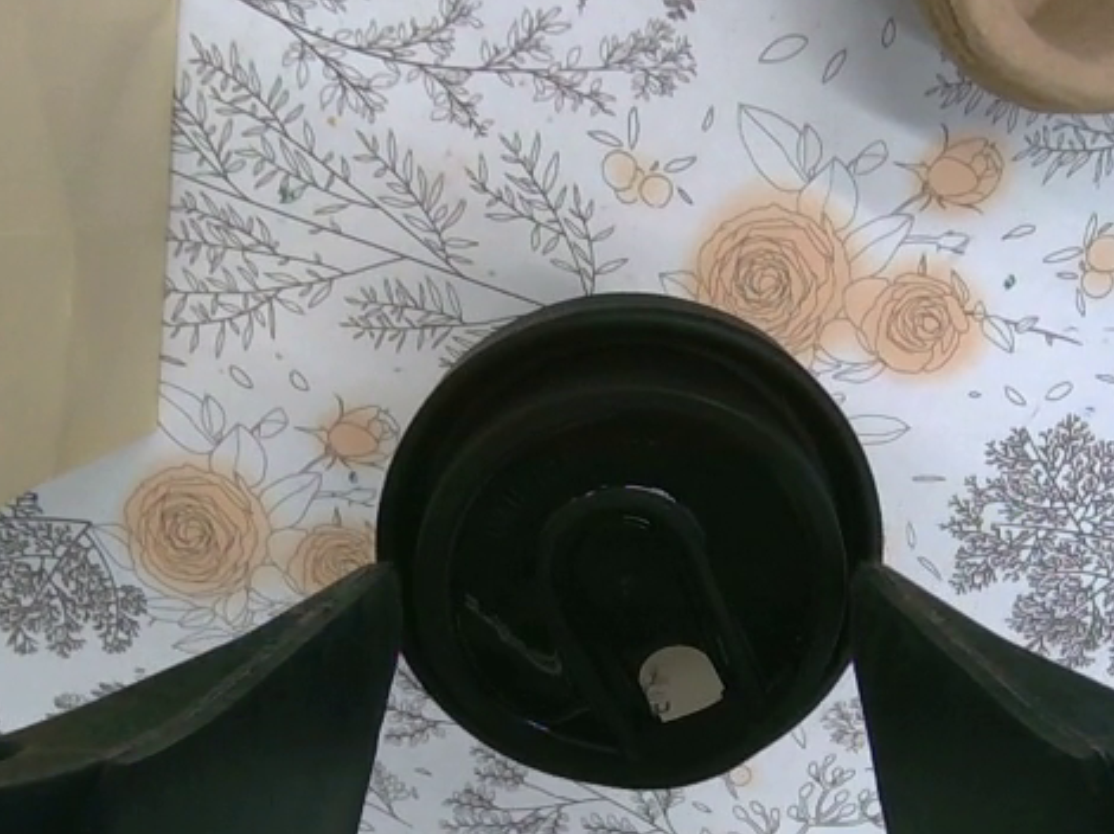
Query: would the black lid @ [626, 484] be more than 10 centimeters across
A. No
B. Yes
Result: A
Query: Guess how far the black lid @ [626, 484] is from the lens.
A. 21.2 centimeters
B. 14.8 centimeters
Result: B
